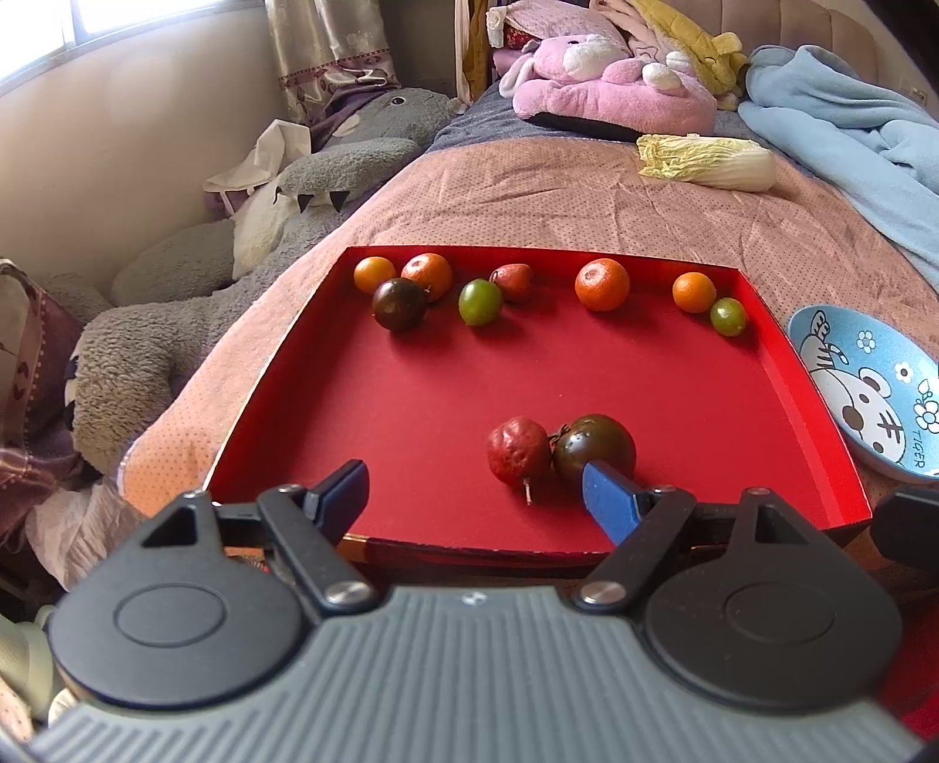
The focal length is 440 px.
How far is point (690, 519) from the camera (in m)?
0.089
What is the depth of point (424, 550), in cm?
15.2
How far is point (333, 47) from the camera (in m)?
1.173
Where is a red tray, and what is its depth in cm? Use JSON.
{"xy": [719, 414], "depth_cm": 24.7}
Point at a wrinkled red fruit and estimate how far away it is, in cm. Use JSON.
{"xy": [516, 449], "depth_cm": 19.9}
